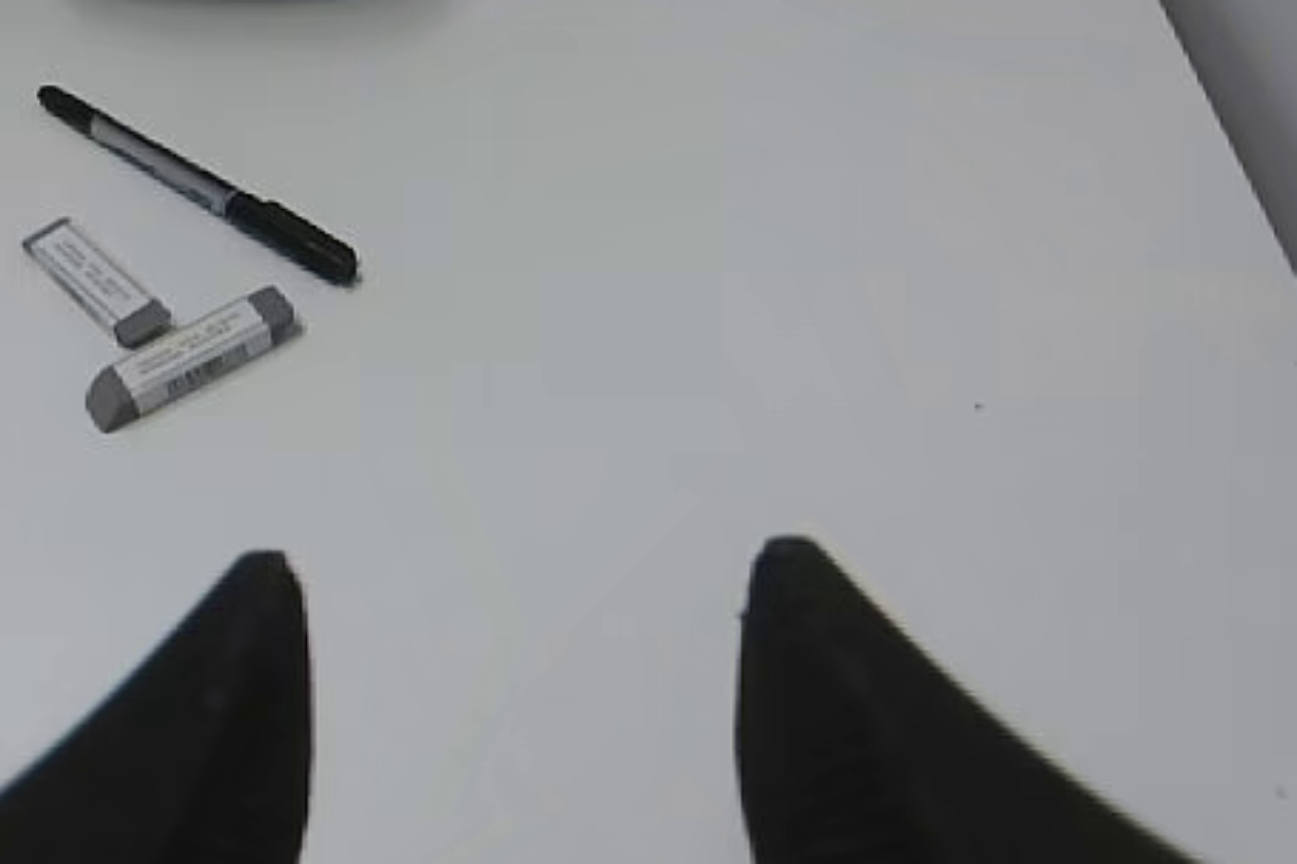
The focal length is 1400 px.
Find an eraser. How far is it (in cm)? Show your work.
Position in the image: (229, 337)
Edges: (88, 409), (289, 308)
Apparent span = √((289 - 88)² + (409 - 308)²) = 225 px
Physical span ≈ 6.5 cm
Depth = focal length · physical span / apparent span = 1400 · 6.5 / 225 = 40.4 cm
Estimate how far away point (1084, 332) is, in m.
0.431
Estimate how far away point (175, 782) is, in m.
0.083
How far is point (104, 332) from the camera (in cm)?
42.8
